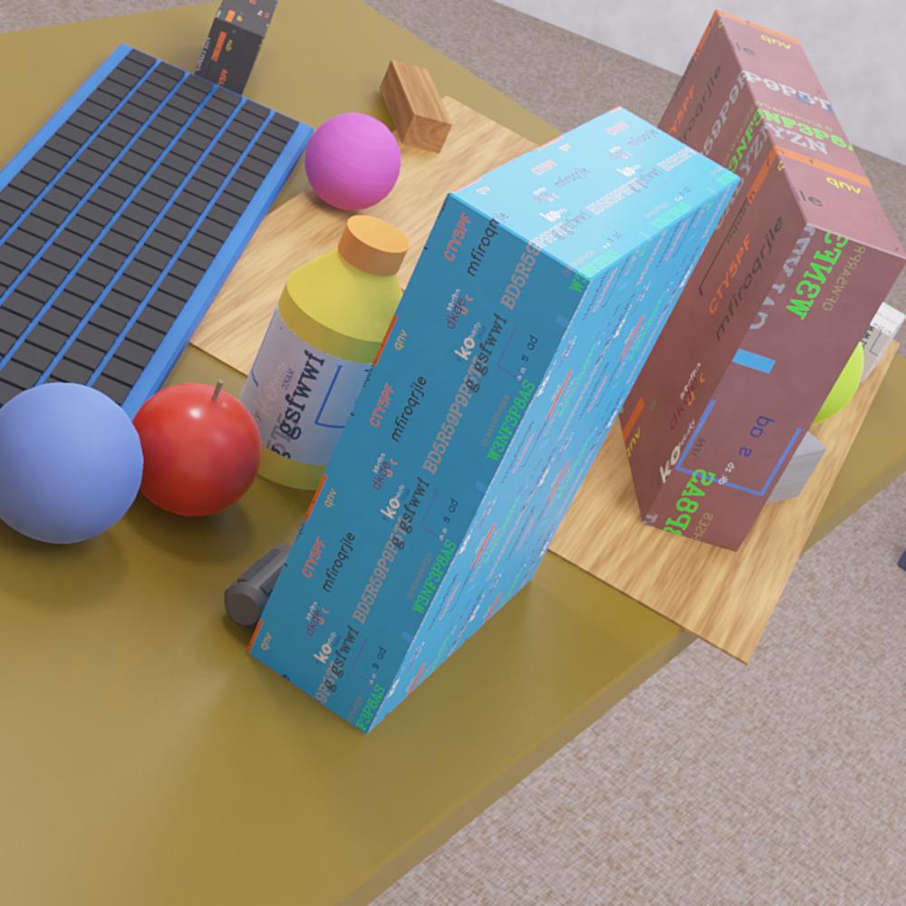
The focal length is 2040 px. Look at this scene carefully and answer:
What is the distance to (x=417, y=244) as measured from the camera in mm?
1219

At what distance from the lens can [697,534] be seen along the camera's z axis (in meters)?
1.06

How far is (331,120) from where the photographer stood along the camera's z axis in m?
1.20

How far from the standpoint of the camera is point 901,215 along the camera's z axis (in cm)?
377.1

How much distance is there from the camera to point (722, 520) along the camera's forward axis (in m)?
1.06

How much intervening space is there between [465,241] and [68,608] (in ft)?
0.76

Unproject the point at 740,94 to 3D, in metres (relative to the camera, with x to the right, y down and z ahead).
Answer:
(0.155, -0.193, 1.102)

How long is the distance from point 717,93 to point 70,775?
578 millimetres

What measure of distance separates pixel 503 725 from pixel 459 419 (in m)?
0.17

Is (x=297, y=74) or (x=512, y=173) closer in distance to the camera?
(x=512, y=173)

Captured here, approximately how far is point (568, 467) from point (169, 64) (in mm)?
487

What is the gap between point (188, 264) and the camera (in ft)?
3.49

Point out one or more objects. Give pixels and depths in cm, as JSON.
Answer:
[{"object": "box", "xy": [235, 43], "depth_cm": 125.8}, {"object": "bottle", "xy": [322, 350], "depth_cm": 92.2}]

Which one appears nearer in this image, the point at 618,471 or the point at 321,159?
the point at 618,471

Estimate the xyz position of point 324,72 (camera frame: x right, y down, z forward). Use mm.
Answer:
(-86, -256, 1379)

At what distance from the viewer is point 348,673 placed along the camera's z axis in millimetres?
829

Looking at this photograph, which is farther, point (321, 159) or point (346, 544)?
point (321, 159)

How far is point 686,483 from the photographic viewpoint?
3.420ft
